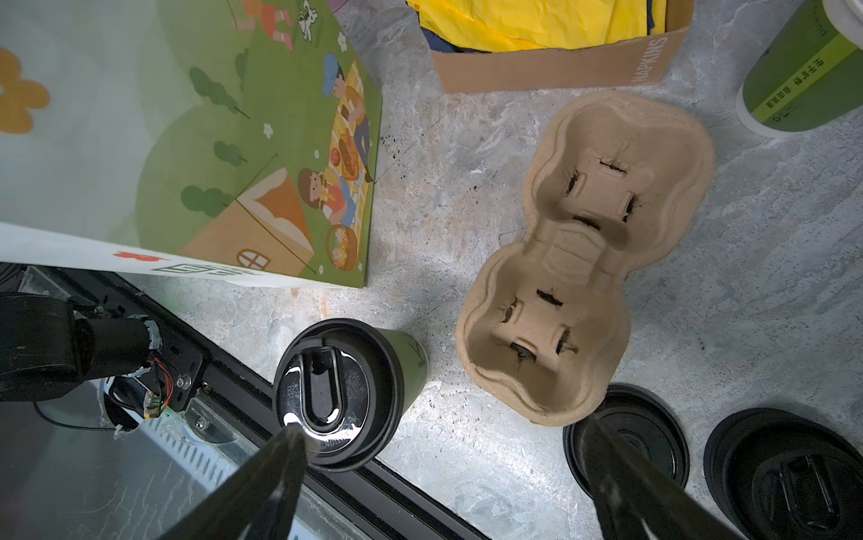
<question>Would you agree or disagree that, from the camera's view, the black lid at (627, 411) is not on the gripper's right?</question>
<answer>Disagree.</answer>
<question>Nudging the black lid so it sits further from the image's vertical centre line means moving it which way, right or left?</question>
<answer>Right.</answer>
